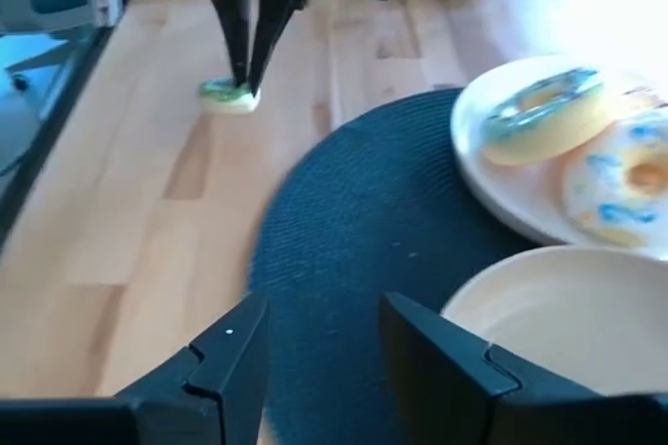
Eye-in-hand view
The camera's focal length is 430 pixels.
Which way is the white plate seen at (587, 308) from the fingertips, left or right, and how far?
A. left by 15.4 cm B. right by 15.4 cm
B. right by 15.4 cm
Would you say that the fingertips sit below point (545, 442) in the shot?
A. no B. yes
A. no
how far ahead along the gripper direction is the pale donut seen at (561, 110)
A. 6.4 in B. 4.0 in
A. 6.4 in
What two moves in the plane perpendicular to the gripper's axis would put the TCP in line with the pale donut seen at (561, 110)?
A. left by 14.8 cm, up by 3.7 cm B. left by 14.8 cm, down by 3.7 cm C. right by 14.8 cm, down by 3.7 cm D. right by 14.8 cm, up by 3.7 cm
D. right by 14.8 cm, up by 3.7 cm
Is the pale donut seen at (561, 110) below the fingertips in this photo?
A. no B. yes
A. no
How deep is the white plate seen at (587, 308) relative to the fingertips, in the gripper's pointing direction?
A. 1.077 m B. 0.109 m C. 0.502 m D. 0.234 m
B. 0.109 m
